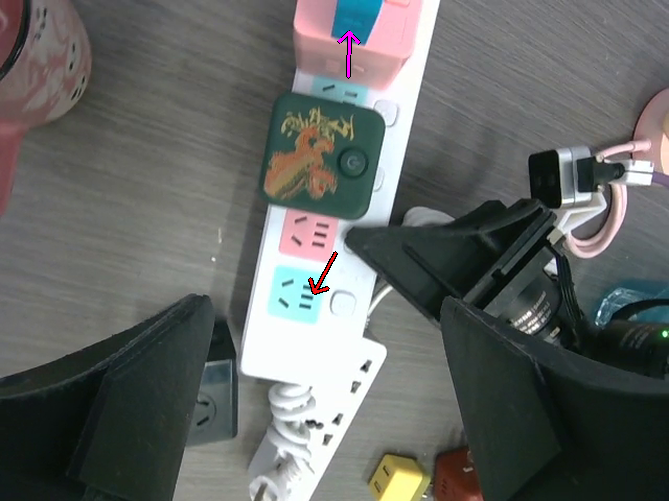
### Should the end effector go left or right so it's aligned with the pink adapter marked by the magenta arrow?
Confirmed: right.

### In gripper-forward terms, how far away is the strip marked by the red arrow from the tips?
0.066 m along the approach axis.

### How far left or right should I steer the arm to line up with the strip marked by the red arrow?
Around 0.010 m to the left.

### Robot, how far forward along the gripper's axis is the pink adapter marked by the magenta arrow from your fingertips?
The pink adapter marked by the magenta arrow: 0.109 m.

